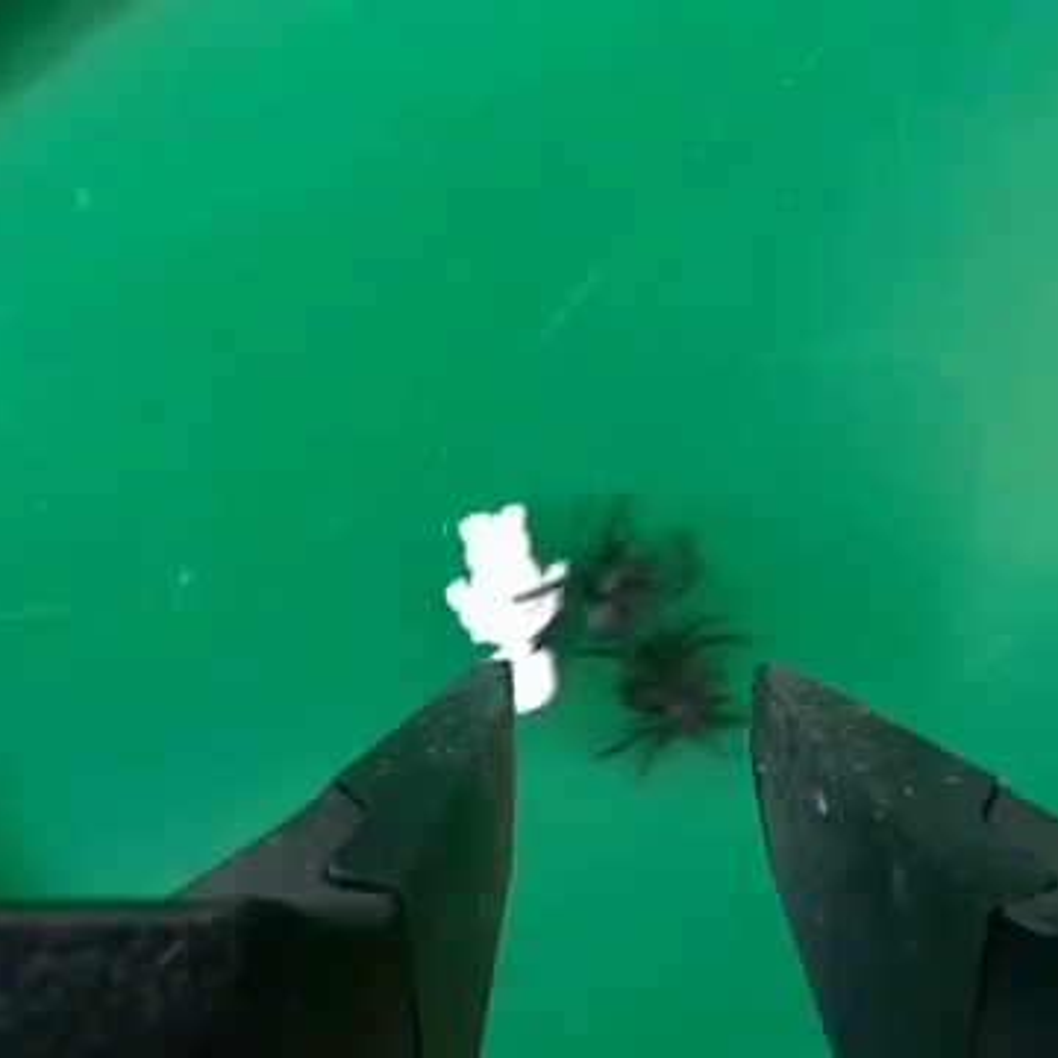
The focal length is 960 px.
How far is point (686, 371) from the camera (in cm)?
17.1
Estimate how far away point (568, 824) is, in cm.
17.9
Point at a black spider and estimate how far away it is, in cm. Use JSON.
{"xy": [674, 695], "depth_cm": 17.5}
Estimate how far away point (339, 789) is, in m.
0.074
